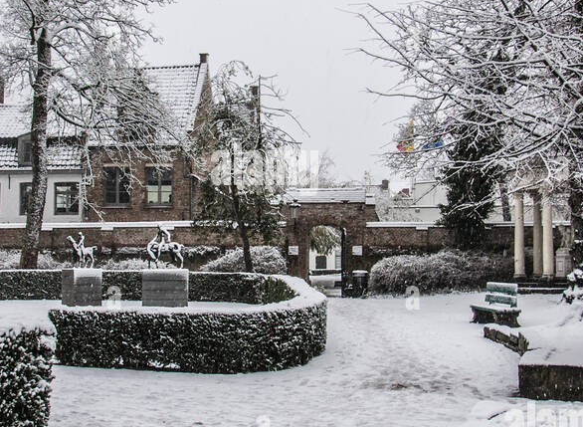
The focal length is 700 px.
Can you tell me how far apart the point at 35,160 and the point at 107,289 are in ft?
16.9

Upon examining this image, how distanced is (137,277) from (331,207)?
8746 millimetres

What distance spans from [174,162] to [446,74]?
24909 millimetres

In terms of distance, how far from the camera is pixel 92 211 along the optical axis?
109 feet

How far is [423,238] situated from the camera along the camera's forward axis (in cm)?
2821

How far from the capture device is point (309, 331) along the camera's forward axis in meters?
11.8

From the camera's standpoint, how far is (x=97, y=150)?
103ft

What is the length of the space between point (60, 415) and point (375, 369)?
5.06 metres

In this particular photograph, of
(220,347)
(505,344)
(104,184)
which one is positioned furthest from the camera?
(104,184)

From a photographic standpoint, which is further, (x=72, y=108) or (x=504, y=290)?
(x=72, y=108)

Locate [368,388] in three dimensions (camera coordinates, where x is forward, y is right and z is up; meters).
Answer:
(9.51, 1.03, -2.37)

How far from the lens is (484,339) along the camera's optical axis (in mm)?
14065

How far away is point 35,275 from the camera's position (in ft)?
70.5

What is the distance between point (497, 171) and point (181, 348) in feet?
31.0

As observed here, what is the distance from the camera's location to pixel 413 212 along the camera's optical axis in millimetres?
63167

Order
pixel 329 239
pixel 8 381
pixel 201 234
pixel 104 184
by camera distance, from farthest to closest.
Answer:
pixel 329 239 → pixel 104 184 → pixel 201 234 → pixel 8 381

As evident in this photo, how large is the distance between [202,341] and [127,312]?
131cm

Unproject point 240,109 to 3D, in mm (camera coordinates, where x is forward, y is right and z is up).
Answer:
(22763, -1697, 3368)

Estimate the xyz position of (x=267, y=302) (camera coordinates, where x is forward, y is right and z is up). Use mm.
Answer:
(18665, -673, -2372)

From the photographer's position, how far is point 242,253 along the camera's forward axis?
25893 millimetres

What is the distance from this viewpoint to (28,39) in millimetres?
19986

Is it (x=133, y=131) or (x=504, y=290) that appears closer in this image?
(x=504, y=290)

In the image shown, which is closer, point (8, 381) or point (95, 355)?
point (8, 381)
